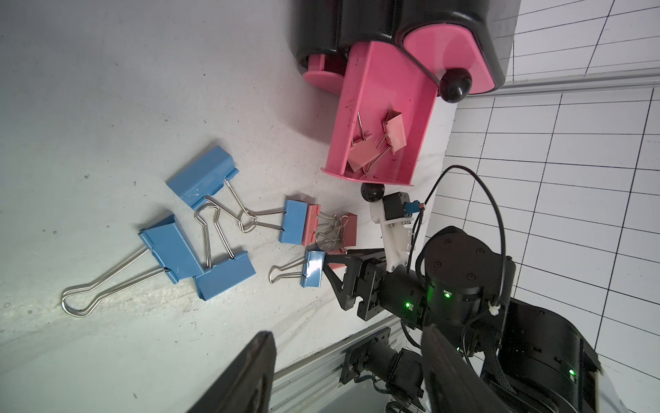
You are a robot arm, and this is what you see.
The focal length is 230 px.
Operator: Camera's-eye view: which sideways move, right or left, would carry the gripper clear of the black knob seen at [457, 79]?
Robot: left
Operator: With the gripper at the image centre, which of its sides is less likely to bump the black knob, left or right?
Robot: left
